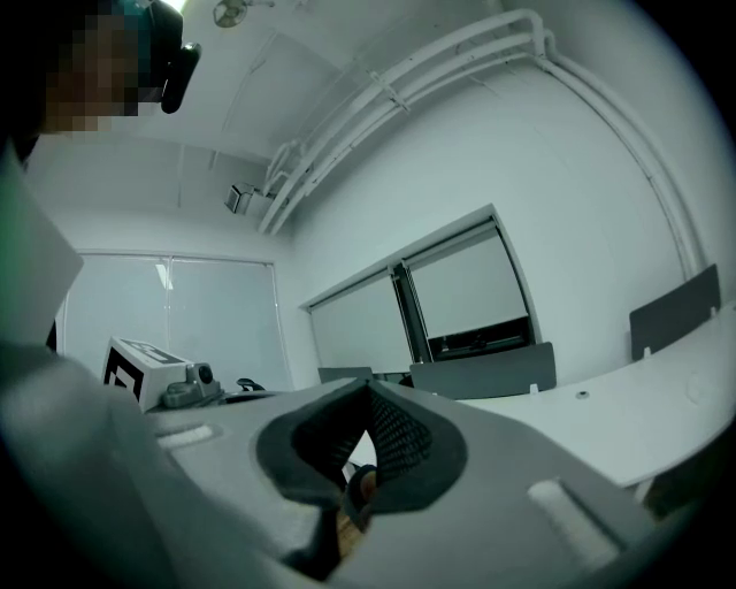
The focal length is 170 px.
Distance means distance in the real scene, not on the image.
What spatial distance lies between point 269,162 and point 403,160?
6.854 ft

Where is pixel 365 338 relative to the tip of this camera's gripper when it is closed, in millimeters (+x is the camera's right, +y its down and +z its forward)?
(-22, 384, 1476)

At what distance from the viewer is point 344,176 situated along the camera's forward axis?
1.605m

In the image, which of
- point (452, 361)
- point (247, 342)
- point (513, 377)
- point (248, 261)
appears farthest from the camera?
point (248, 261)

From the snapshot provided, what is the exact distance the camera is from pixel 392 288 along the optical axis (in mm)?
1401

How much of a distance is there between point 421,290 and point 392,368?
0.694m

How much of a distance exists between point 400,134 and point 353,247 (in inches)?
43.14

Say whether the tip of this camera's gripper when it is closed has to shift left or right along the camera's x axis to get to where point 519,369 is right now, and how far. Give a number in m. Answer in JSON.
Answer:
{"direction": "right", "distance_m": 0.750}

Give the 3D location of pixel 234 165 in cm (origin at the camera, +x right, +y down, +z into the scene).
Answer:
(-194.0, -183.8, 178.7)

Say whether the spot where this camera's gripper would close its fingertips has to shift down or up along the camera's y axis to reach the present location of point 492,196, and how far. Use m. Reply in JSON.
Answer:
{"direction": "up", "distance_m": 0.598}

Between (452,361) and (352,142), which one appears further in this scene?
(352,142)

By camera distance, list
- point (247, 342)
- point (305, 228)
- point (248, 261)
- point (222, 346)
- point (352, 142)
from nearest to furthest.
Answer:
point (352, 142), point (222, 346), point (247, 342), point (248, 261), point (305, 228)

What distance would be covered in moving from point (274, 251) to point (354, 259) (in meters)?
1.291

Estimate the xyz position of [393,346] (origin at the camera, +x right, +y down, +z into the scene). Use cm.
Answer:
(21.2, 45.3, 138.4)

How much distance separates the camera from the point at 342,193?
1.614m

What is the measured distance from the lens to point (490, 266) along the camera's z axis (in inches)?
37.96

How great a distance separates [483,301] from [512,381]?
1.665 ft

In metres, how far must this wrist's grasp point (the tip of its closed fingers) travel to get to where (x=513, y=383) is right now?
1.014

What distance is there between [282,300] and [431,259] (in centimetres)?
173.7

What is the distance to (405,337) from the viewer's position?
131.6cm

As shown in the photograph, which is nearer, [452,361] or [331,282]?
[452,361]

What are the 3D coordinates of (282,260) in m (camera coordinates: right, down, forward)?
(-1.135, -0.416, 2.134)

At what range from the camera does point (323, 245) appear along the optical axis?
1785mm

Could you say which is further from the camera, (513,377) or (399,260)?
(399,260)

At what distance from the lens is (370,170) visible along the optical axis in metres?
1.371

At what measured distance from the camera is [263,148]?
5.617 ft

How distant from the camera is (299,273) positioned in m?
2.124
